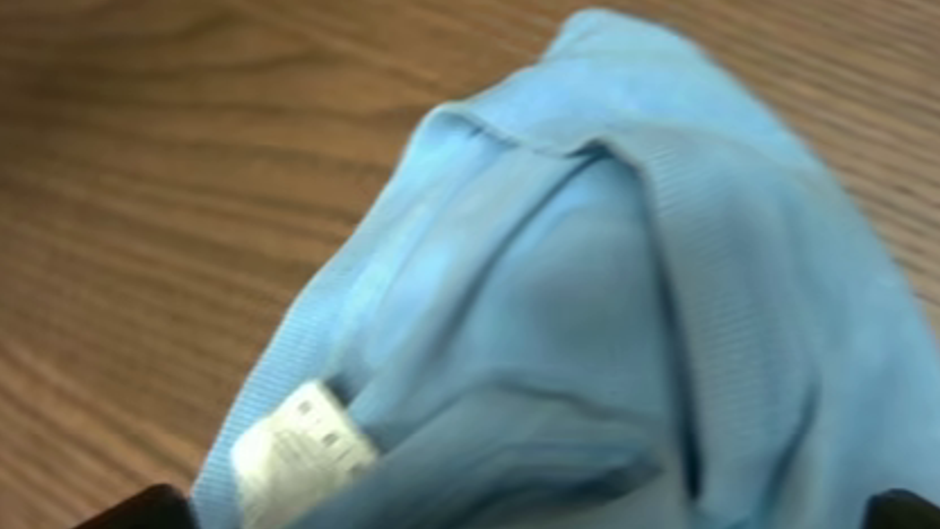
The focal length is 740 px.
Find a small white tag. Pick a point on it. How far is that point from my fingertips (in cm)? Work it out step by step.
Where the fingertips would meet: at (525, 528), depth ≈ 9.5 cm
Small white tag: at (303, 451), depth ≈ 15.9 cm
Forward = object depth − fingertip depth = 15.9 − 9.5 = 6.4 cm
Right of the fingertips ≈ -4.8 cm
Down from the fingertips ≈ 0.7 cm
Distance = √(forward² + right² + down²) = √(6.4² + (-4.8)² + 0.7²) = 8.0 cm
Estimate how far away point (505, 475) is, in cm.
15.4
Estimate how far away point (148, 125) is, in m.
0.226
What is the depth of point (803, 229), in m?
0.147
